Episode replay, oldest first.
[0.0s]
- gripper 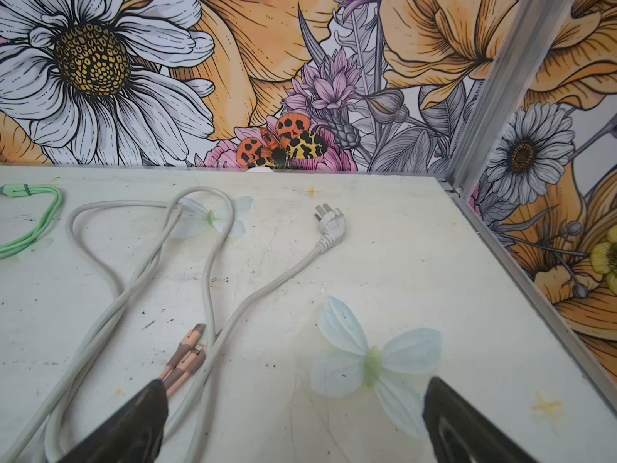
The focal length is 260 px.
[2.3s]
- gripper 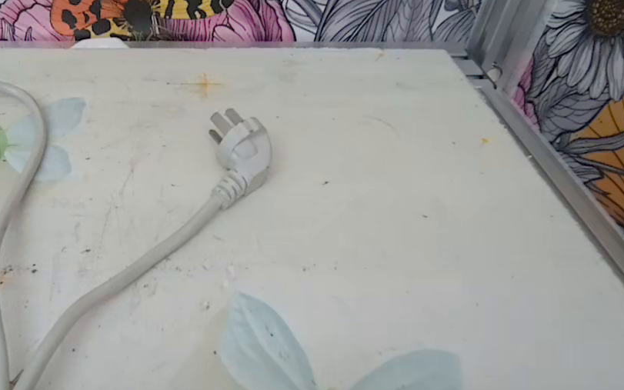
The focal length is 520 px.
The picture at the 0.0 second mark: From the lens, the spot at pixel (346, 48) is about 14.3 inches away.
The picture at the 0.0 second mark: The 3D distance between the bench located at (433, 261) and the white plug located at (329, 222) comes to 4.8 inches.
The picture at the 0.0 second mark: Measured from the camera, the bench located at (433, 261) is 11.5 inches away.
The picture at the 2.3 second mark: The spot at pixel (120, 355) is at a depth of 8.3 inches.
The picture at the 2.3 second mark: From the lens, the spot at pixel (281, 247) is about 10.7 inches away.
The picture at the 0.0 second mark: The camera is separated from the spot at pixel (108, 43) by 13.5 inches.
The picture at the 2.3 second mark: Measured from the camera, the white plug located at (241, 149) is 11.3 inches away.
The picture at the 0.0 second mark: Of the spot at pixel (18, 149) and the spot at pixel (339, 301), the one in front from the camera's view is the spot at pixel (339, 301).
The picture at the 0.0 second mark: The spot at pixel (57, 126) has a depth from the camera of 15.7 inches.
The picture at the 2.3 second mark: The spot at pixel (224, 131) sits 11.6 inches from the camera.
